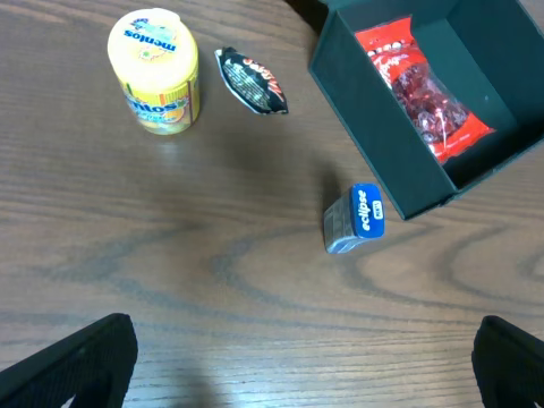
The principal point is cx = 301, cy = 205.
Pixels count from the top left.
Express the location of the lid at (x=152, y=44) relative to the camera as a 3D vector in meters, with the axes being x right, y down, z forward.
(-0.096, -0.103, 0.236)
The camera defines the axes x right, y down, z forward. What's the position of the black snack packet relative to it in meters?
(-0.047, -0.112, 0.332)
